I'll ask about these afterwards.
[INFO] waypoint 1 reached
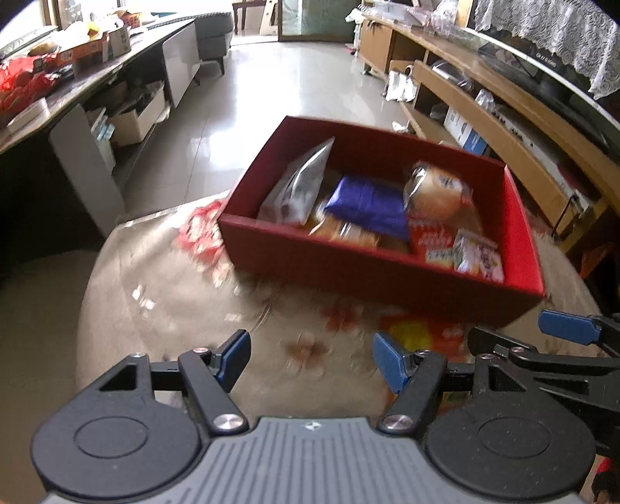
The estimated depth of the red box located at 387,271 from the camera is 208 mm.
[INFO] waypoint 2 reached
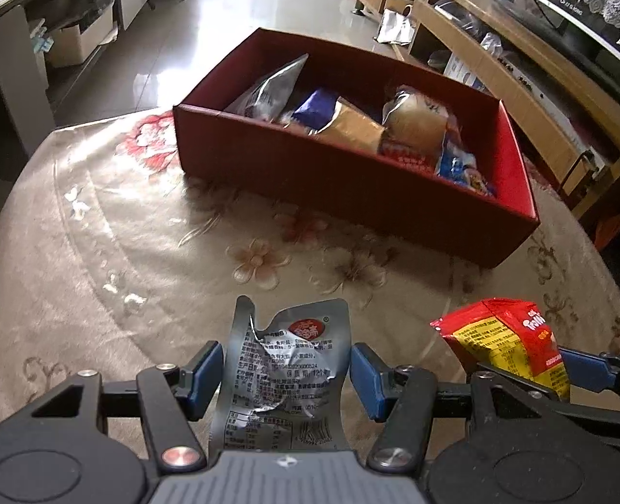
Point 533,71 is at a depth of 520 mm.
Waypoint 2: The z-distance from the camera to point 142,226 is 248 mm.
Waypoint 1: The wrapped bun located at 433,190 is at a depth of 268 mm.
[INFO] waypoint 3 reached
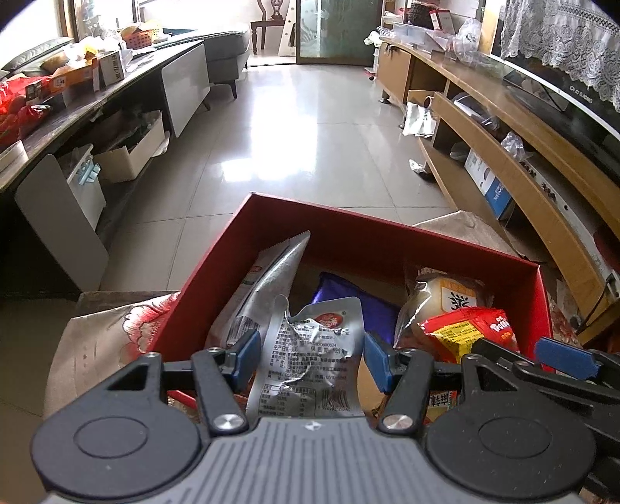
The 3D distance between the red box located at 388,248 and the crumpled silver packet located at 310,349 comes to 140 mm.
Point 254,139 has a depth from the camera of 1026 mm.
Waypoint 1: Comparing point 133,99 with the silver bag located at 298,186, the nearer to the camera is the silver bag located at 298,186.
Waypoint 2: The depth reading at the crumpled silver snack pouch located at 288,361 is 135 mm.
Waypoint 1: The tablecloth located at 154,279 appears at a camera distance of 253 mm.
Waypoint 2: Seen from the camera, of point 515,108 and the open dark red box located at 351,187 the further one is point 515,108.
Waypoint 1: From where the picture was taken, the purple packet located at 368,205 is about 255 mm away.
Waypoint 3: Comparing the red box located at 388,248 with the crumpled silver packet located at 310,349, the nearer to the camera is the crumpled silver packet.
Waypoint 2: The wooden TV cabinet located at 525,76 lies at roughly 502 mm from the camera.
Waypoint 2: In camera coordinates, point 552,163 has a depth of 437 mm.
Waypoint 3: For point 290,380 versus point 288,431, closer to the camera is point 288,431.
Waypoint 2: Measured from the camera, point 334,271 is 255 mm away.
